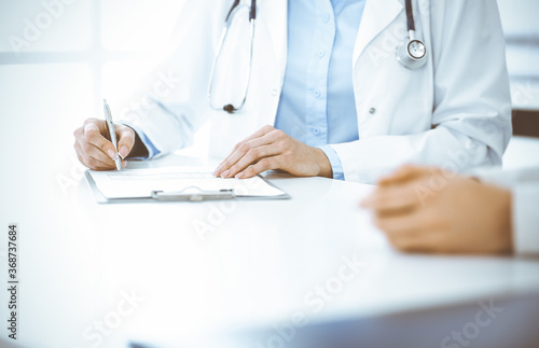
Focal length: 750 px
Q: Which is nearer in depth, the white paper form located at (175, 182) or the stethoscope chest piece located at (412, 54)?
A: Closer: the white paper form
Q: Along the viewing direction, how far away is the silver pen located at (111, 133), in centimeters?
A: I'd say 97.7 centimeters.
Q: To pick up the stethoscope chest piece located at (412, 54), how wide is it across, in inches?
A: 1.8 inches wide.
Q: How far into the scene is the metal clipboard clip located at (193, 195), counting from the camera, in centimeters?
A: The depth is 82.1 centimeters.
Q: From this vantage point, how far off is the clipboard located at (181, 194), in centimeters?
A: It's roughly 82.1 centimeters from the lens.
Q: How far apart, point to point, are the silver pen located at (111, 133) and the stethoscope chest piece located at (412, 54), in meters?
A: Looks like 0.444 meters.
